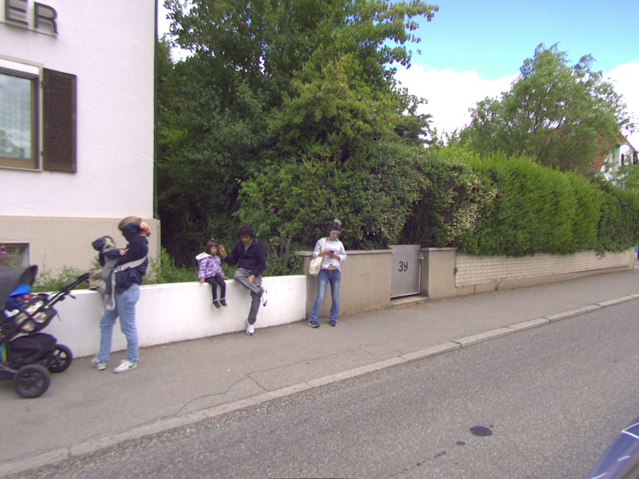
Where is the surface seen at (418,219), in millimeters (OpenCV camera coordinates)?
(2104, -404, 8434)

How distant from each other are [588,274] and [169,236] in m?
14.2

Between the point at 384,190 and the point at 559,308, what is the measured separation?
4425 mm

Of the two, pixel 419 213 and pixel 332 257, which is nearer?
pixel 332 257

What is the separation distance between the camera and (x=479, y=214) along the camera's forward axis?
9061mm

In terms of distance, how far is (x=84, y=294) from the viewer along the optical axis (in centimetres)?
433

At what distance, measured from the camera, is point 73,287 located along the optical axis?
431 centimetres

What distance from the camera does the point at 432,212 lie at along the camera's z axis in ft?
26.5

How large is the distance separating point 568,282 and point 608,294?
2.12m

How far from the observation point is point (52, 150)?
6.54 meters

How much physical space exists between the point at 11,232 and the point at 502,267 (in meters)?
10.4

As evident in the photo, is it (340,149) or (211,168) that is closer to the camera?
(340,149)

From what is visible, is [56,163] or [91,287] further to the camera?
[56,163]

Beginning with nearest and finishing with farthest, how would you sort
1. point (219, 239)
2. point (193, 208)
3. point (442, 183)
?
point (219, 239) < point (442, 183) < point (193, 208)

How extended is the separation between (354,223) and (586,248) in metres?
11.1

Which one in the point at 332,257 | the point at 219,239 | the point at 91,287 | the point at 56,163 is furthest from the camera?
the point at 56,163

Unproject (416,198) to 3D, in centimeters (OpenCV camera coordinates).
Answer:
(206, -85, 841)

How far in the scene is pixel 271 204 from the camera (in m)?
7.09

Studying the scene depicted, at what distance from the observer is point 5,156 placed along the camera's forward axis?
6322mm

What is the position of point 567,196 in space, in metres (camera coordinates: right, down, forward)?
(7.15, -1.21, 11.49)

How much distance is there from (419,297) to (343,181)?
3.12 m

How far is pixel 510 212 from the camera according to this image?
9.50 metres

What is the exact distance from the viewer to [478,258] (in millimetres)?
9417
